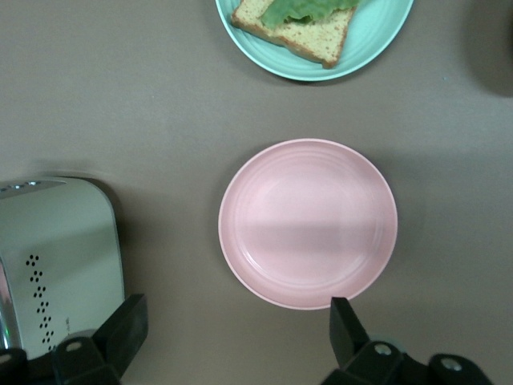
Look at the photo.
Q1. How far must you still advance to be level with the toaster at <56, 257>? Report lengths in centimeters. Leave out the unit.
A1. 9.9

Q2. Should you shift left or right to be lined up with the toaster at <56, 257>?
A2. left

